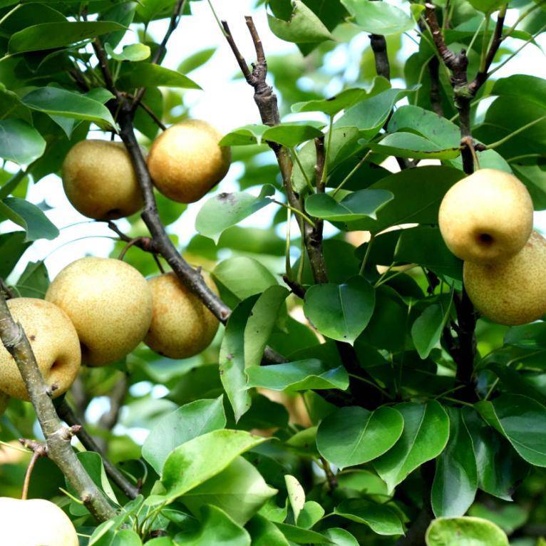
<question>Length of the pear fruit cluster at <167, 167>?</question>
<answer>around 147 millimetres</answer>
